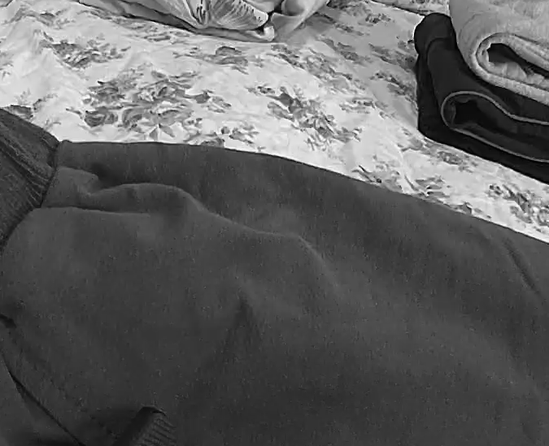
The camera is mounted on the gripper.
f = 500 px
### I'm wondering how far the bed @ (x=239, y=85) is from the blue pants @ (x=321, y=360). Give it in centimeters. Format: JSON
{"result_cm": 20.0}

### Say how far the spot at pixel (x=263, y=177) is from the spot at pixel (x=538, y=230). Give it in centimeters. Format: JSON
{"result_cm": 20.2}

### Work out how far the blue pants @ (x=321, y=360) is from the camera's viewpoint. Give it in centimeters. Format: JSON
{"result_cm": 12.8}

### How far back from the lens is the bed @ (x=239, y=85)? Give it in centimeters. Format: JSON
{"result_cm": 28.7}

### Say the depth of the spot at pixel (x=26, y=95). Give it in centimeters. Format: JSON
{"result_cm": 23.9}

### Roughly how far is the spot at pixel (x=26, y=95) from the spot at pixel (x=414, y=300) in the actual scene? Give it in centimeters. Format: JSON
{"result_cm": 22.0}

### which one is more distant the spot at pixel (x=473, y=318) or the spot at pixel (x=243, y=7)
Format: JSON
{"result": "spot at pixel (x=243, y=7)"}

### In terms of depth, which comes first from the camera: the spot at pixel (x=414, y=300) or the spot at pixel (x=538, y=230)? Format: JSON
{"result": "spot at pixel (x=414, y=300)"}

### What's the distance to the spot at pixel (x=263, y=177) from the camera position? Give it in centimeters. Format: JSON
{"result_cm": 16.4}

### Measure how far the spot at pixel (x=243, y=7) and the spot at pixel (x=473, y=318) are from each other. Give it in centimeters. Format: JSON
{"result_cm": 30.1}

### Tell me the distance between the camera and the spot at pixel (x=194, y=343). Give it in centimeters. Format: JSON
{"result_cm": 12.1}

